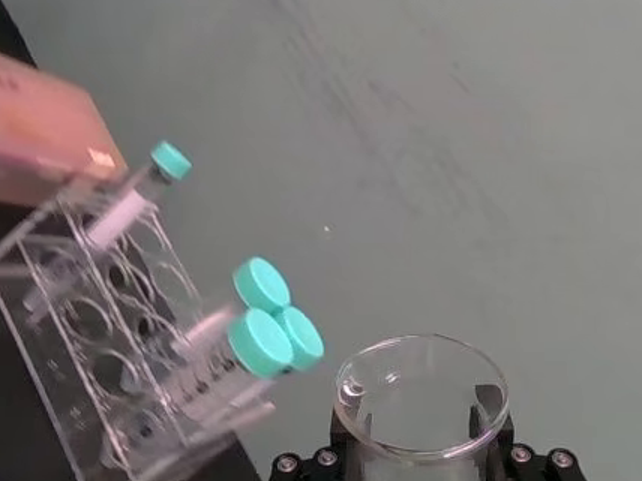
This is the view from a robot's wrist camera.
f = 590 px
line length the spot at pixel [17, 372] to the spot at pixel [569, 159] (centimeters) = 54
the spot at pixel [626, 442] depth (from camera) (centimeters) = 58
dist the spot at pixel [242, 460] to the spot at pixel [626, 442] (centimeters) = 40
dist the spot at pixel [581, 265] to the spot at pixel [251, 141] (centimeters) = 43
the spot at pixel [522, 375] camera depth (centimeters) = 63
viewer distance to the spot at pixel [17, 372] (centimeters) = 33
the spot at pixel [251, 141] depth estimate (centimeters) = 78
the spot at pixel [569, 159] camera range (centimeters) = 62
